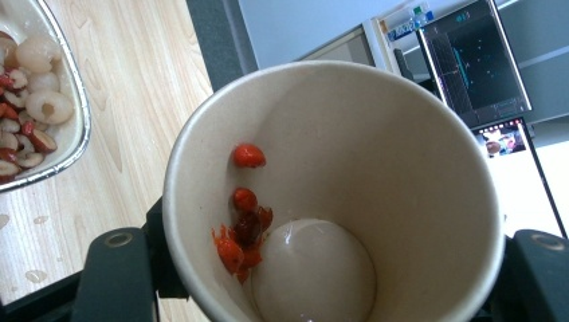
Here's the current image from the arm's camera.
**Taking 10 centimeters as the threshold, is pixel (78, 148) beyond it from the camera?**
Yes.

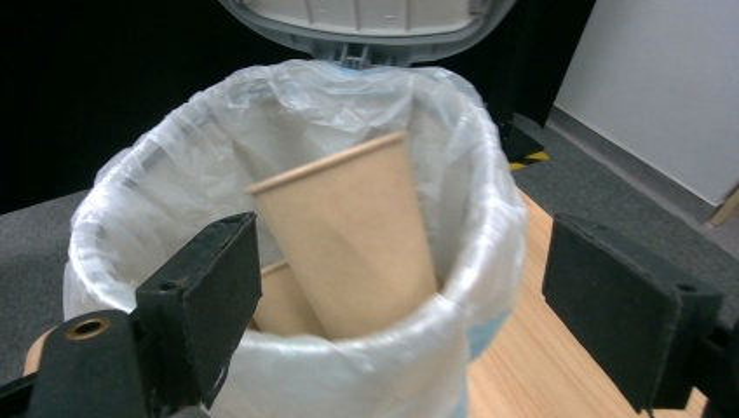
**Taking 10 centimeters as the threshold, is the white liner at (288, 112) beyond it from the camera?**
Yes.

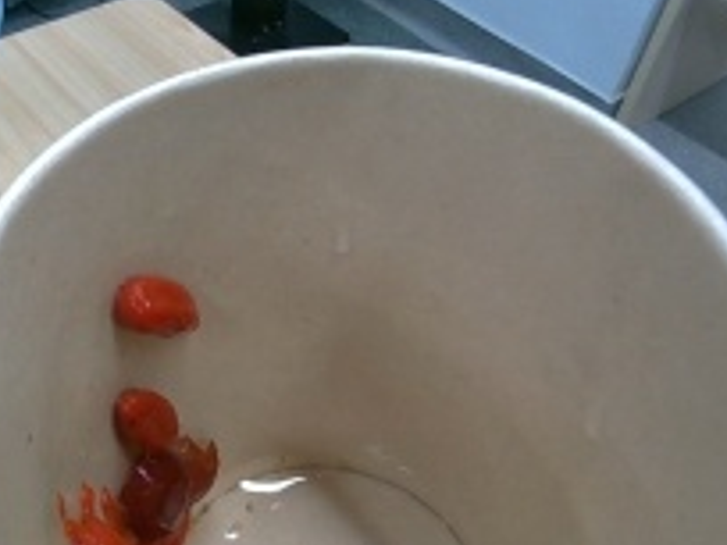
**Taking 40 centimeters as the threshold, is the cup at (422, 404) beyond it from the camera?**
No.

